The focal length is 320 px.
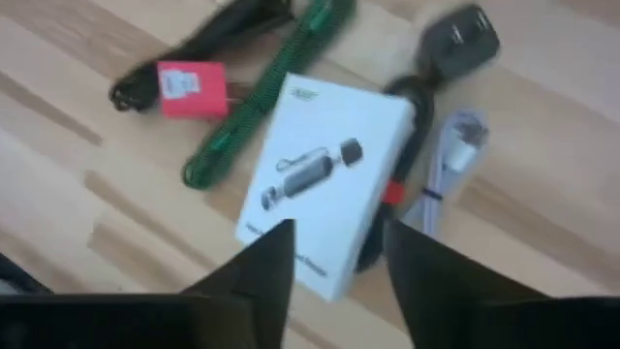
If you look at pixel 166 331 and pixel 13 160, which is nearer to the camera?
pixel 166 331

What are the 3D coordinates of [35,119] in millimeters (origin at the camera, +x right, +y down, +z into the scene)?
(-236, -49, 267)

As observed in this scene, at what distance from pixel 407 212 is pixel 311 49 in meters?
0.123

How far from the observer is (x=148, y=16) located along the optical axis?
0.790 feet

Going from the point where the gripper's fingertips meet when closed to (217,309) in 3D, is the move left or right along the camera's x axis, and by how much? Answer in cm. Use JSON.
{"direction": "left", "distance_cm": 2.3}

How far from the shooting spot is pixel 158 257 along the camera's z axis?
24.7cm

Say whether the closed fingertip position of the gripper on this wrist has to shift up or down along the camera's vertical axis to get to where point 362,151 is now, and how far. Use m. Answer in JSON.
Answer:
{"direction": "up", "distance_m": 0.032}

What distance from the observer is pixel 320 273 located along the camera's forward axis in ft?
0.597

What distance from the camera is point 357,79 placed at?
21.0 centimetres

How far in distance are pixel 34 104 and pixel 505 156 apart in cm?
36.8

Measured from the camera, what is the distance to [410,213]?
0.664 feet

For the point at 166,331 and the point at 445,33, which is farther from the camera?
the point at 445,33

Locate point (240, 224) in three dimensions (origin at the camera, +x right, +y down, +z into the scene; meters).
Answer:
(-0.044, 0.030, 0.197)

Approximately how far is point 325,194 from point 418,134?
66 mm

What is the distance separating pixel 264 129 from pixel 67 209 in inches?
7.41

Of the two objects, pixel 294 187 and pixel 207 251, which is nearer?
pixel 294 187

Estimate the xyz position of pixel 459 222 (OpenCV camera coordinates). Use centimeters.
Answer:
(9.5, 2.9, 20.1)

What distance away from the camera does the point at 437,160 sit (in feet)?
0.615

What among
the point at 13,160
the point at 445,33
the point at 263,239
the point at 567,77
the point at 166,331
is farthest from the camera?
the point at 13,160

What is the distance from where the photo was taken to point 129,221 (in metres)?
0.252

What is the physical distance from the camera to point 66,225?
265mm

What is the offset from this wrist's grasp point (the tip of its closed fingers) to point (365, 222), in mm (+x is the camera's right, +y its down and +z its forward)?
(21, 8, 72)

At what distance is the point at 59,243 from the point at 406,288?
0.303 meters

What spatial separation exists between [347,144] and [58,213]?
257 millimetres

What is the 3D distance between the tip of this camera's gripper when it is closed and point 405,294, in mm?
30

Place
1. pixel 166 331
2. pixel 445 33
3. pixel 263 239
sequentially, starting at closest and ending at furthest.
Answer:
pixel 166 331
pixel 263 239
pixel 445 33

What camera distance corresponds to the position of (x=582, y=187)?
187 millimetres
